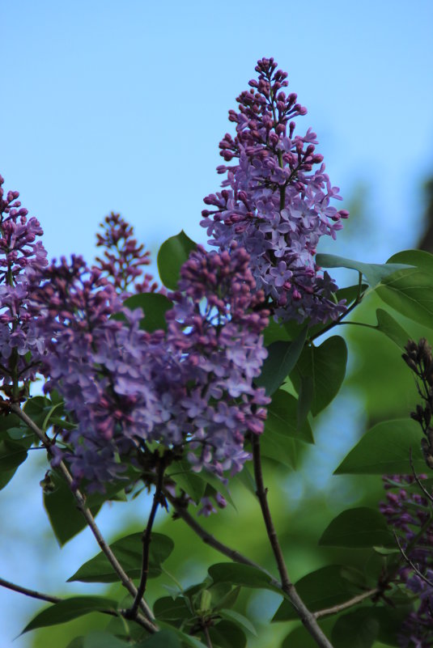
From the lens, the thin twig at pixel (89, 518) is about 67.0 cm away.
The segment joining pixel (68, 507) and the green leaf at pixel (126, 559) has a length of 5.8 cm.
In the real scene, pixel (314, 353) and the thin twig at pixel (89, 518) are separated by 16.7 cm, point to point.
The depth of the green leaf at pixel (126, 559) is 71.1 cm.
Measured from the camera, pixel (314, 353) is 72.3 cm away.
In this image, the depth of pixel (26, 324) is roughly 70.3 cm.
